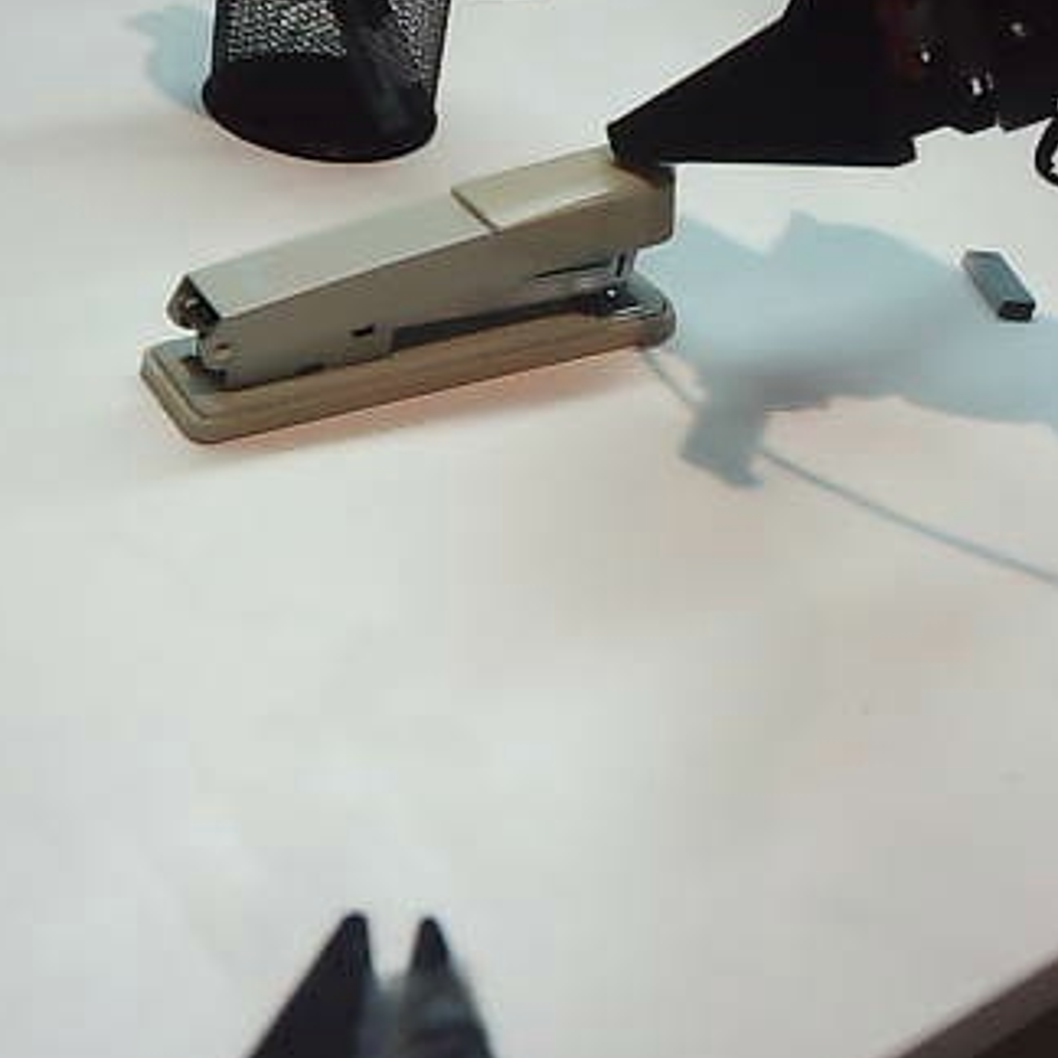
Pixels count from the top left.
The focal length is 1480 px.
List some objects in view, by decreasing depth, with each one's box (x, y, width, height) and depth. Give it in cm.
1. small gray eraser: [960, 251, 75, 69], 51.0 cm
2. beige stapler: [140, 147, 533, 294], 40.7 cm

